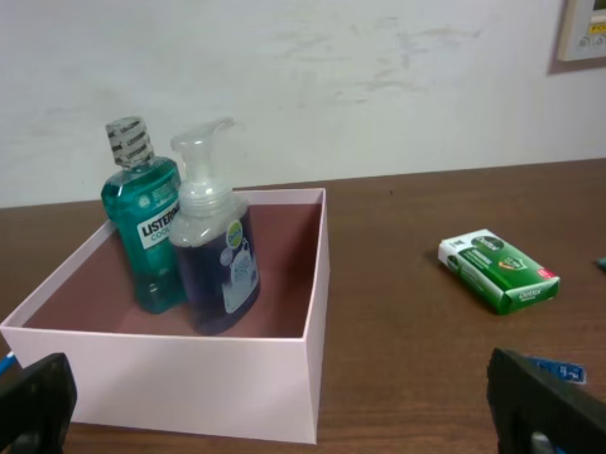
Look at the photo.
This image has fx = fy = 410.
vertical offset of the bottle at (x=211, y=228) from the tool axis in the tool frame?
down by 0.065 m
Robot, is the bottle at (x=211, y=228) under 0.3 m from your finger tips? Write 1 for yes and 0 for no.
1
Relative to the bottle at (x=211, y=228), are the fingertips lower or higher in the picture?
lower
